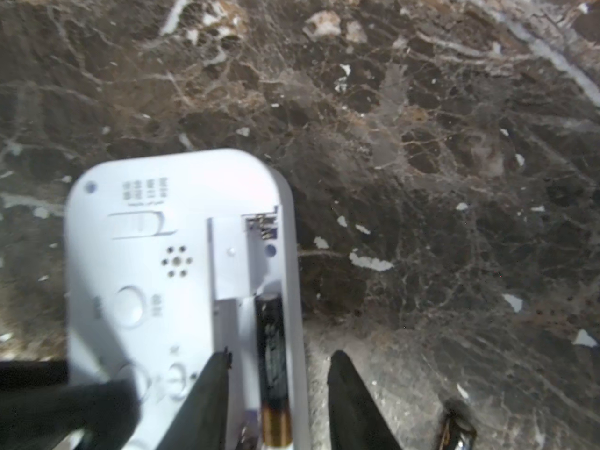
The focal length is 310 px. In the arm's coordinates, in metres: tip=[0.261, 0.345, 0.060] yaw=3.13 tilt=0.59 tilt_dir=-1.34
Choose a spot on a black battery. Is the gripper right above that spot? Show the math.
Black battery: pixel (271, 336)
Where the gripper would land: (277, 363)
Error right in the picture: about -0.002 m
Error up in the picture: about 0.007 m
Picture right, in the arm's axes = (cos(yaw), sin(yaw)) = (cos(3.13), sin(3.13)) = (-1.000, 0.012)
Picture up, in the arm's axes = (-sin(yaw), cos(yaw)) = (-0.012, -1.000)
Move = error right * picture right + error up * picture up = -0.002 * (-1.000, 0.012) + 0.007 * (-0.012, -1.000) = (0.002, -0.007) m
Target = tip + move = (0.261, 0.345) + (0.002, -0.007) = (0.263, 0.338) m
Distance to move = sqrt(0.002^2 + (-0.007)^2) = 0.007 m
Lined up (within 0.02 m)? 0.007 < 0.02, so yes
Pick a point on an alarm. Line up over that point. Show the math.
Alarm: pixel (144, 268)
Where the gripper would land: (277, 363)
Error right in the picture: about -0.043 m
Error up in the picture: about 0.026 m
Picture right, in the arm's axes = (cos(yaw), sin(yaw)) = (cos(3.13), sin(3.13)) = (-1.000, 0.012)
Picture up, in the arm's axes = (-sin(yaw), cos(yaw)) = (-0.012, -1.000)
Move = error right * picture right + error up * picture up = -0.043 * (-1.000, 0.012) + 0.026 * (-0.012, -1.000) = (0.043, -0.027) m
Target = tip + move = (0.261, 0.345) + (0.043, -0.027) = (0.304, 0.318) m
Distance to move = sqrt(0.043^2 + (-0.027)^2) = 0.051 m
Lined up to begin with (within 0.02 m)? 0.051 >= 0.02, so no
